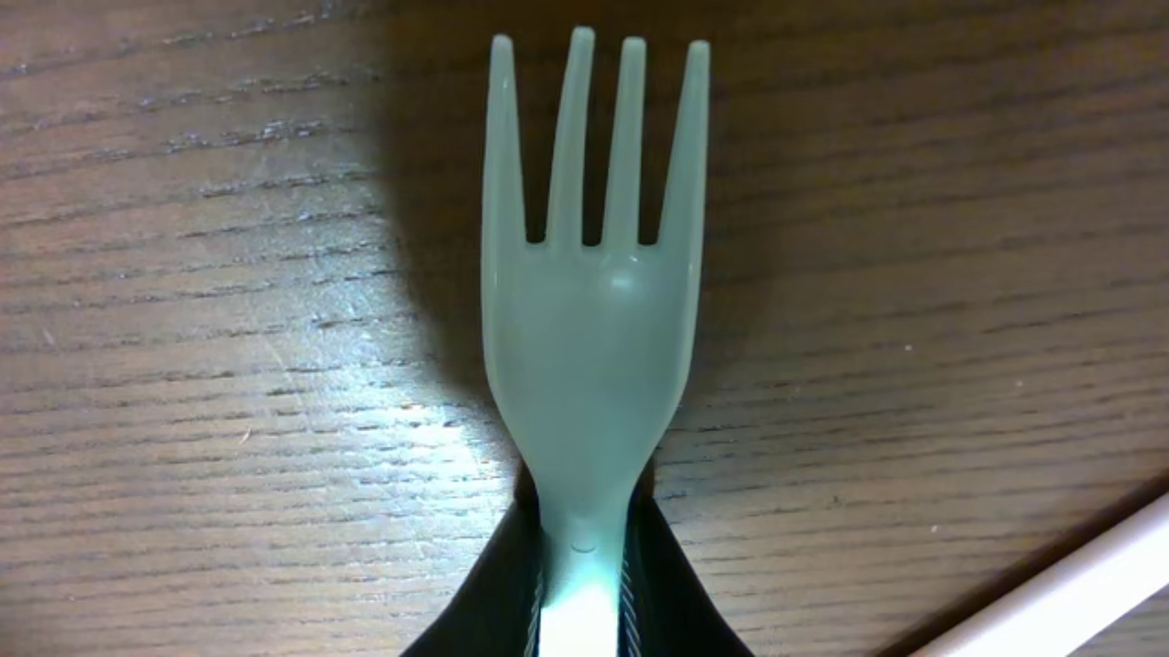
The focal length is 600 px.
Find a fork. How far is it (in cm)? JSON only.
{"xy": [590, 307], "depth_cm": 7.1}
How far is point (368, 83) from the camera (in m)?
0.062
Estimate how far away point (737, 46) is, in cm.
6.0
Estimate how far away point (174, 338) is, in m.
0.079
